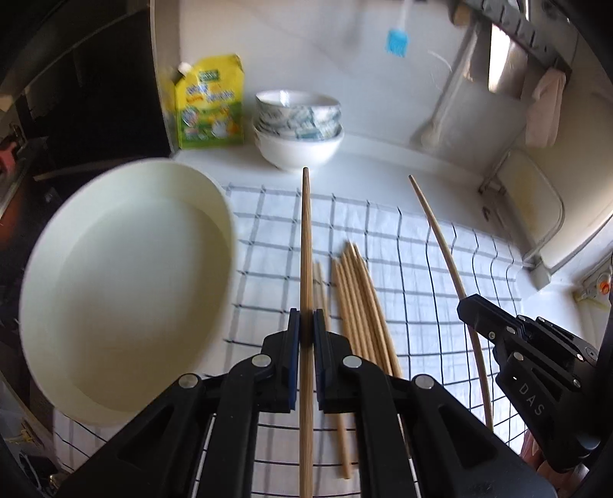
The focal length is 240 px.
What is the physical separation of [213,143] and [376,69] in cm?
31.2

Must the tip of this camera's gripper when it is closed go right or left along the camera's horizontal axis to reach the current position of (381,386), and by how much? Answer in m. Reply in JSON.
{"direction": "right", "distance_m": 0.024}

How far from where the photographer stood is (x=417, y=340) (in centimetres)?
23.4

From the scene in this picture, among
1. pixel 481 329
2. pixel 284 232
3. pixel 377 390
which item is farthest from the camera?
pixel 284 232

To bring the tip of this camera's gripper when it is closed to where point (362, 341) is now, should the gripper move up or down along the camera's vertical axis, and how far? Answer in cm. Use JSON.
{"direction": "down", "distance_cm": 5.0}

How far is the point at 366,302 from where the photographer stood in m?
0.246

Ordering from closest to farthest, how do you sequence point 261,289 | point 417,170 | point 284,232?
point 261,289 < point 284,232 < point 417,170

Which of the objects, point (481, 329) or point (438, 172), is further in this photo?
point (438, 172)

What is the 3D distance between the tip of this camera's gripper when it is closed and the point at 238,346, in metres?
0.114

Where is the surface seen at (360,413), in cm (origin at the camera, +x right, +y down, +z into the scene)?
(1.6, 4.6, 5.6)

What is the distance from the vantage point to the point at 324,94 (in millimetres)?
329

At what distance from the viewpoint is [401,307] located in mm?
255

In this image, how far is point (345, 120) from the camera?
370mm

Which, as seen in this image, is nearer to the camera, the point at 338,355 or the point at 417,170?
the point at 338,355

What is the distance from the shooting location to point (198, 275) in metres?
0.217

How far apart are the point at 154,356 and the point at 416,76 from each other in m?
0.523

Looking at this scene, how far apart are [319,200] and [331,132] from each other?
0.098 m

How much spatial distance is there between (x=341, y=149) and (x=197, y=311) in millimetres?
373

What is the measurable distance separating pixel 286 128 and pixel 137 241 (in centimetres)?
22.8

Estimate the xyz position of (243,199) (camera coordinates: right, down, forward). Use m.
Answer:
(-0.082, -0.076, 0.295)

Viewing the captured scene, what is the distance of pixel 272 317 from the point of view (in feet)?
0.754

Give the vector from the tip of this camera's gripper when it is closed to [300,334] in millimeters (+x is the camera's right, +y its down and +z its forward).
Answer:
(-3, 2, -23)

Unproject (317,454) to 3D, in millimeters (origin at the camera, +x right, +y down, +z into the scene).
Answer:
(10, 182, 159)

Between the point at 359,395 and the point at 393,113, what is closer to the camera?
the point at 359,395

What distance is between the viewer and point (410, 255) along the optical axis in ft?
0.970

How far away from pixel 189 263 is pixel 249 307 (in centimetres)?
7.8

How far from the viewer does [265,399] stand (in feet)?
0.212
